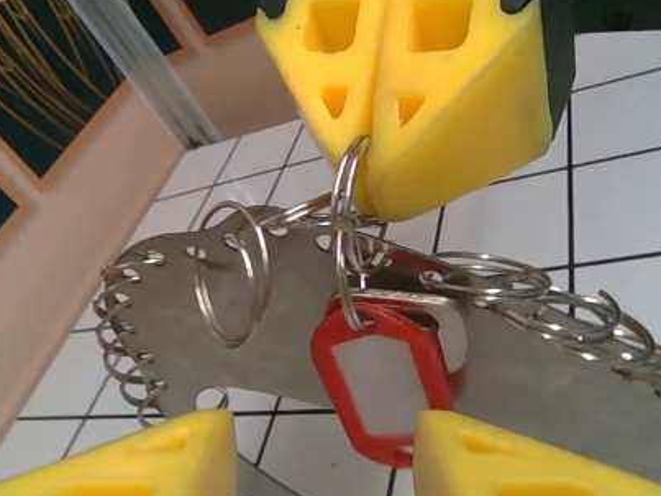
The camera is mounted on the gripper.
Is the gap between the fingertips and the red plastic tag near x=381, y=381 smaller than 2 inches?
yes

